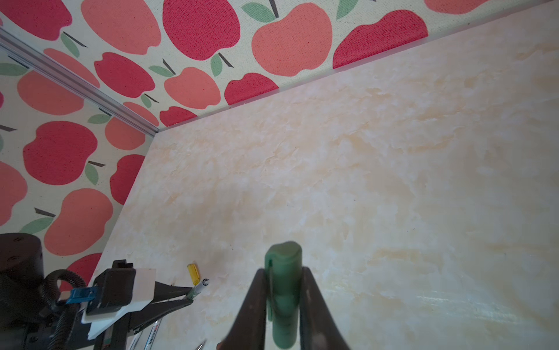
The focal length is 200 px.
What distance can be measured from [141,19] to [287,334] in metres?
0.611

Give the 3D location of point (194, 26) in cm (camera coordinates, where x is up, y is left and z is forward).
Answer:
(29.4, 19.7, 43.9)

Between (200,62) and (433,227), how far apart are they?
0.588 meters

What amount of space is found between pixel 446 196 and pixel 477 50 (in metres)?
0.235

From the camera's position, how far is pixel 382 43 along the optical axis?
0.410 metres

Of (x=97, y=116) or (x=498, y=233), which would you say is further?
(x=97, y=116)

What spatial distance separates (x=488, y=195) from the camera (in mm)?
233

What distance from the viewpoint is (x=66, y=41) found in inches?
20.30

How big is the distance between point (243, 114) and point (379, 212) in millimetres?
408

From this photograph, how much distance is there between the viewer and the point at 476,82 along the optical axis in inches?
11.36

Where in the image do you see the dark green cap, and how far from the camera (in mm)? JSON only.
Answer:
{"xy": [284, 266], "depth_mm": 79}

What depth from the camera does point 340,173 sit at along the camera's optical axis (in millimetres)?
334

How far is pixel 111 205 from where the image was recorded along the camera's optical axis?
0.679 m

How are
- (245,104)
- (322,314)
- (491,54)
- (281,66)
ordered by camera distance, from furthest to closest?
1. (245,104)
2. (281,66)
3. (491,54)
4. (322,314)

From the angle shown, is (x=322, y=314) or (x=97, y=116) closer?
(x=322, y=314)

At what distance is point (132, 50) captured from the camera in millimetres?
514

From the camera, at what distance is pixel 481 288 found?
8.10 inches

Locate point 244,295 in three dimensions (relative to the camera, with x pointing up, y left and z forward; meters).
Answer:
(-0.202, 0.063, 0.327)
